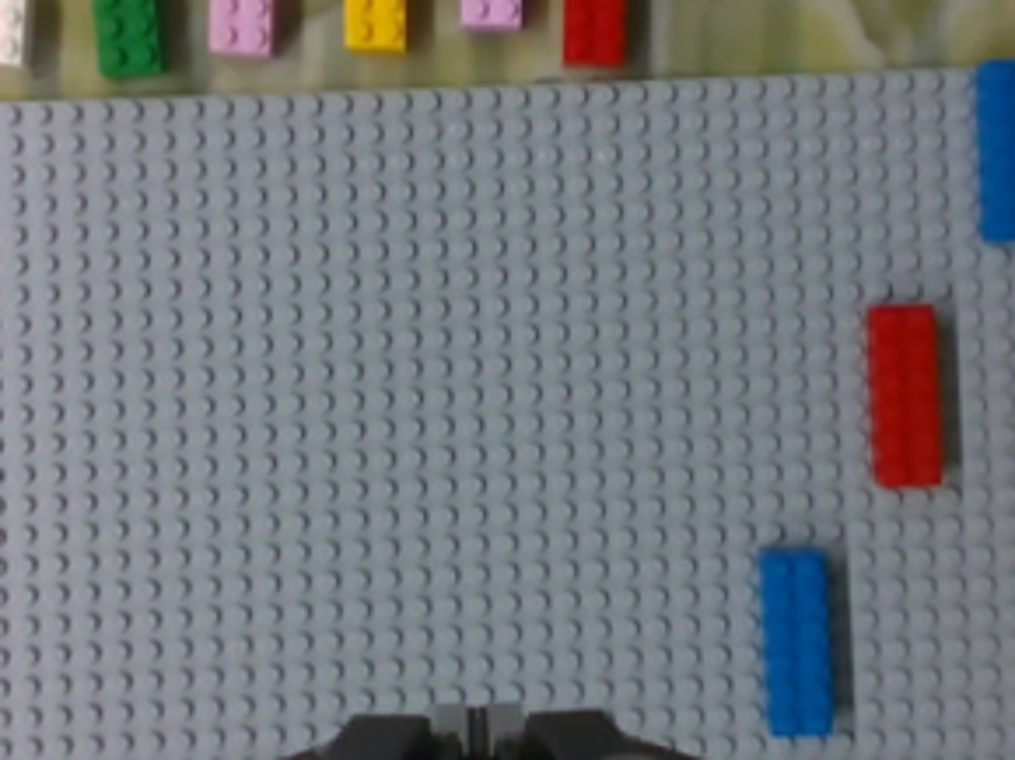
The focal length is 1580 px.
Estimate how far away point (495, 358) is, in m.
0.42
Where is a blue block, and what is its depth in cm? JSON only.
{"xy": [796, 642], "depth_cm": 40.8}
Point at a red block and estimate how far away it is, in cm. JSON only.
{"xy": [901, 394], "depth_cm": 41.0}
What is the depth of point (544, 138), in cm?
42.1
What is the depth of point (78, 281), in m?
0.42
